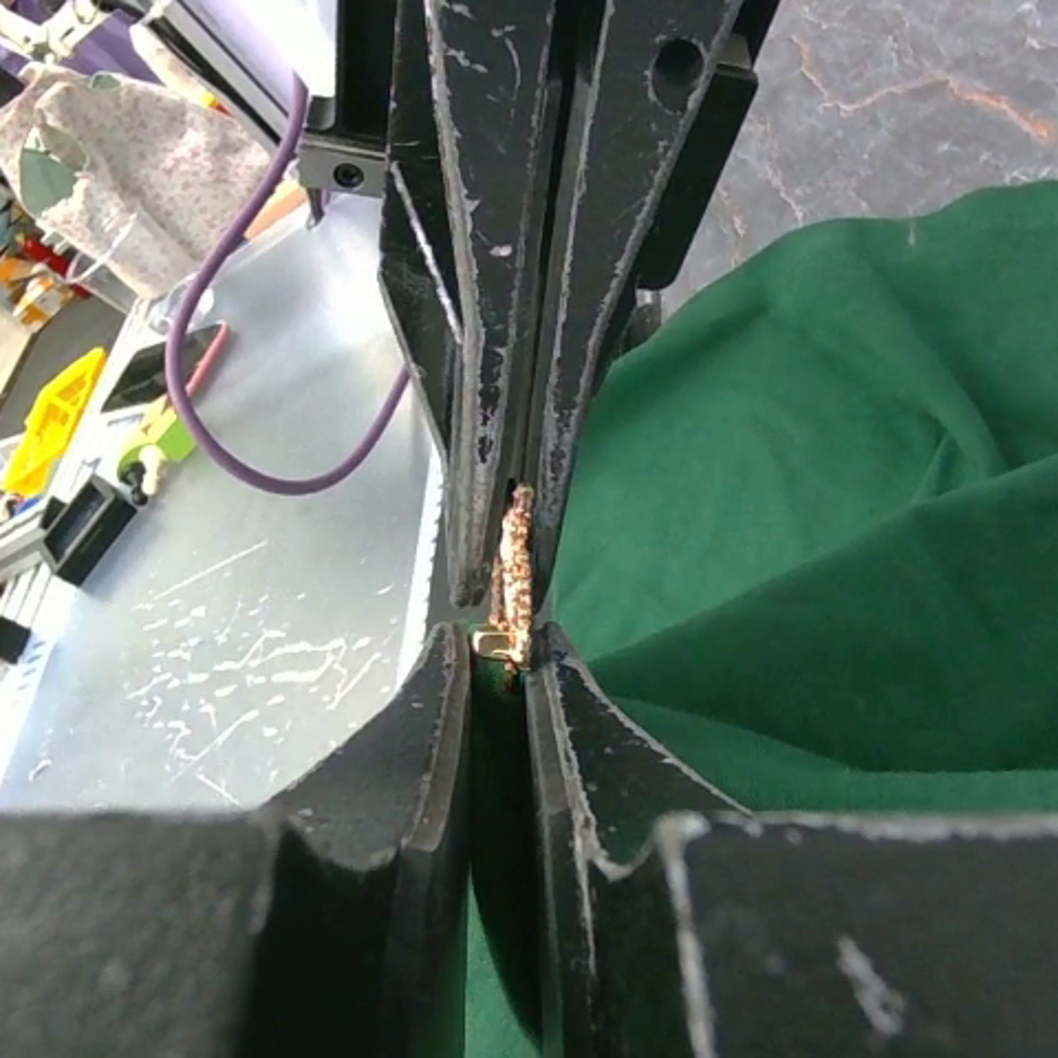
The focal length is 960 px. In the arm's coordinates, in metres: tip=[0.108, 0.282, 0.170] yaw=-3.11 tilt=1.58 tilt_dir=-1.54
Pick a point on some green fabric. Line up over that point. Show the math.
Green fabric: pixel (1008, 545)
Where the gripper would land: (503, 639)
Error right in the picture ~ 0.069 m
Error up in the picture ~ 0.071 m
Picture right, in the arm's axes = (cos(yaw), sin(yaw)) = (cos(-3.11), sin(-3.11)) = (-1.000, -0.032)
Picture up, in the arm's axes = (-sin(yaw), cos(yaw)) = (0.032, -1.000)
Move = error right * picture right + error up * picture up = 0.069 * (-1.000, -0.032) + 0.071 * (0.032, -1.000) = (-0.067, -0.073) m
Target = tip + move = (0.108, 0.282) + (-0.067, -0.073) = (0.041, 0.209) m
Distance to move = sqrt((-0.067)**2 + (-0.073)**2) = 0.099 m
Lined up before moving (within 0.02 m)? 0.099 >= 0.02, so no
